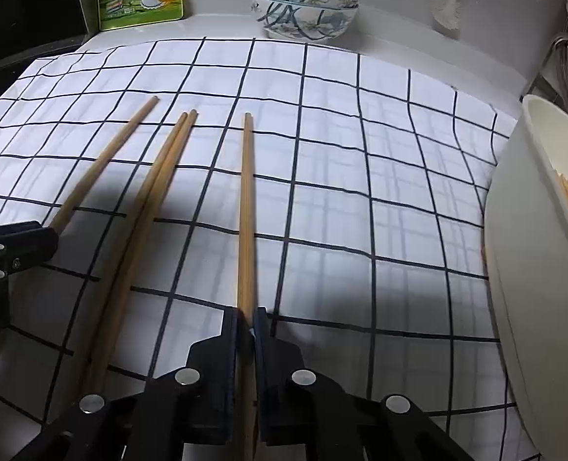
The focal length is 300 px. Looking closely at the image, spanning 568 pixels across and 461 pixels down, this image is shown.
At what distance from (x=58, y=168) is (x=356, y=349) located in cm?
21.1

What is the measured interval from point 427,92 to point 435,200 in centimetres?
11.9

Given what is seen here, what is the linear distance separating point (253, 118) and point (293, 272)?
11.6 centimetres

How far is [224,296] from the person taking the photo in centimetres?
13.1

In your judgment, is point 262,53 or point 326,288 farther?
point 262,53

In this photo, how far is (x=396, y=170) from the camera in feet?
0.630

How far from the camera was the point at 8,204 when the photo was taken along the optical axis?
0.455 feet

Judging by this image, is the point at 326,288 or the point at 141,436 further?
the point at 326,288

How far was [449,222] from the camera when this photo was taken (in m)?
0.175

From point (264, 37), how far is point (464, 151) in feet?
0.793

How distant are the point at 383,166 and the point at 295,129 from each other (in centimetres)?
6.4

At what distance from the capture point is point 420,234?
16.7cm

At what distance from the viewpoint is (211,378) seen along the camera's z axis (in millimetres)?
76

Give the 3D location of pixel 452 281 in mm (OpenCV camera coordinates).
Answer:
(98, 27, 153)

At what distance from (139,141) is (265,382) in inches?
6.68

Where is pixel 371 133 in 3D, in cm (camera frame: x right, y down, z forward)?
(6.6, -7.1, 20.9)

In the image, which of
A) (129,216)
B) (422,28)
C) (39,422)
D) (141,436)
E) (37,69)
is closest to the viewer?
(141,436)

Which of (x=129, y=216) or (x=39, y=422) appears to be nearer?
(x=39, y=422)

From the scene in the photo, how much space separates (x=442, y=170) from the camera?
202 mm

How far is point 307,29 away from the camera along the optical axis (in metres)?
0.247

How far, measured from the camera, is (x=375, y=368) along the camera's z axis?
0.402 feet

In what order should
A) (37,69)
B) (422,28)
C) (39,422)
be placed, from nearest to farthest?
1. (39,422)
2. (37,69)
3. (422,28)

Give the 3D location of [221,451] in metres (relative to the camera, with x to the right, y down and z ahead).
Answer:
(-0.022, 0.088, 0.094)
